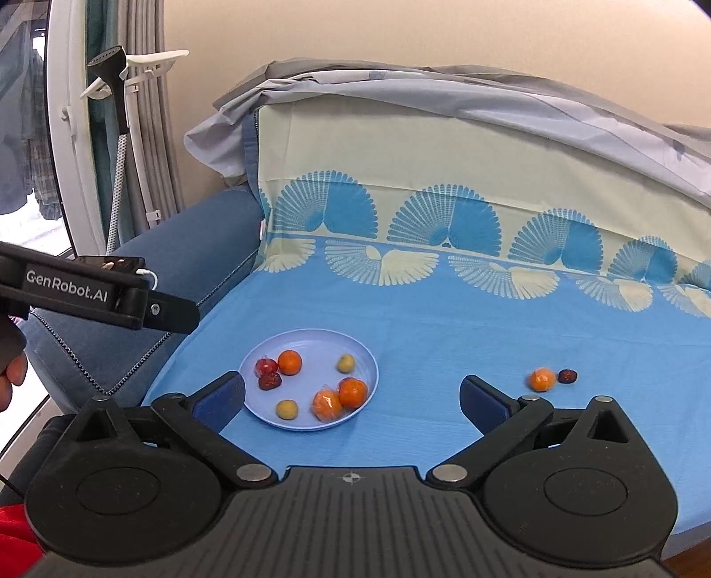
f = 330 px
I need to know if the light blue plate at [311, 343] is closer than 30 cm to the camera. No
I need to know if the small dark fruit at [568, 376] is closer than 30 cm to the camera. No
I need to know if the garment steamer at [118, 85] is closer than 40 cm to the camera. No
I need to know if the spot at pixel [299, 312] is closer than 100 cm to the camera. Yes
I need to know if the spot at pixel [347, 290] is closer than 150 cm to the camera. Yes
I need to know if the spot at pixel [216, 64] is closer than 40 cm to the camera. No
